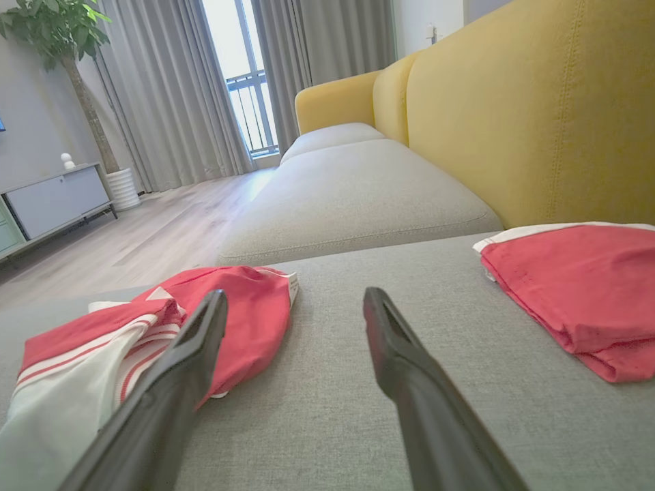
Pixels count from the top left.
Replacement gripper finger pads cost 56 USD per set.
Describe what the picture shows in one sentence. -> A two-fingered gripper is over a gray sofa seat with red and white cloth items on it, in a living room with yellow sofa backrests, gray curtains and a potted plant.
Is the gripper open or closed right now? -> open
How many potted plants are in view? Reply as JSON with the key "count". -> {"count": 1}
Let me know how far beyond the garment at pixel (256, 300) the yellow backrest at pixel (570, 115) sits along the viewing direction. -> 0.215 meters.
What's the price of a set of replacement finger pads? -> A set of replacement finger pads costs 56 USD.
